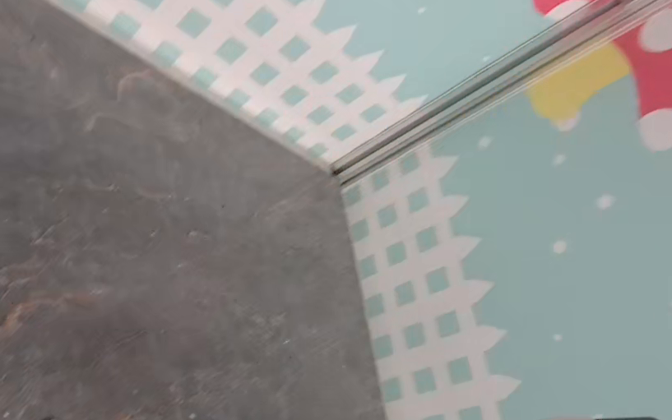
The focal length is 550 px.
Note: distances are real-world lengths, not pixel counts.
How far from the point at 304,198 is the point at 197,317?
11.93 inches

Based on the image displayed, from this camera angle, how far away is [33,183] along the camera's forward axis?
0.412 m

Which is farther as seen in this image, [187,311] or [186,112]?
[186,112]

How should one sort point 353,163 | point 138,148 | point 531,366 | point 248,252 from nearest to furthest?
point 138,148, point 248,252, point 531,366, point 353,163

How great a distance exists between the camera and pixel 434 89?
0.843 m

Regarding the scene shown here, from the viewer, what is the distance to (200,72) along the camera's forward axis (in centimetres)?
70.1

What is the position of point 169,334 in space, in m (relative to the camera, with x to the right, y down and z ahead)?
(-0.149, 0.103, 0.468)

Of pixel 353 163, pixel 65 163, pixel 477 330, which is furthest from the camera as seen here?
pixel 353 163

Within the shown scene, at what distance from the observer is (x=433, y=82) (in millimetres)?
833

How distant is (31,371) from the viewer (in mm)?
344

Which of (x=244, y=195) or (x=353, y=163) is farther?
(x=353, y=163)

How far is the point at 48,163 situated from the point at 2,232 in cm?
8.1

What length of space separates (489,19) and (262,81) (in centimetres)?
27.8

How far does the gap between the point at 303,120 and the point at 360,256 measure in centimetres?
21.2

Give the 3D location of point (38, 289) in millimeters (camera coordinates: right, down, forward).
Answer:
(-223, 54, 376)

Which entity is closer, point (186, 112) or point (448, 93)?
point (186, 112)

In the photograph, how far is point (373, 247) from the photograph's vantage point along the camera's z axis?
880mm

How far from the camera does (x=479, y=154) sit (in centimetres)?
83.2

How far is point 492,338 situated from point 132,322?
477 millimetres

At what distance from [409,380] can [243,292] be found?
0.317m

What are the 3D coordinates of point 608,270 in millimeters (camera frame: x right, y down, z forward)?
(296, 72, 697)

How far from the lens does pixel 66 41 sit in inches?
20.04

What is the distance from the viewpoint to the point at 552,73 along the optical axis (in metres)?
0.811
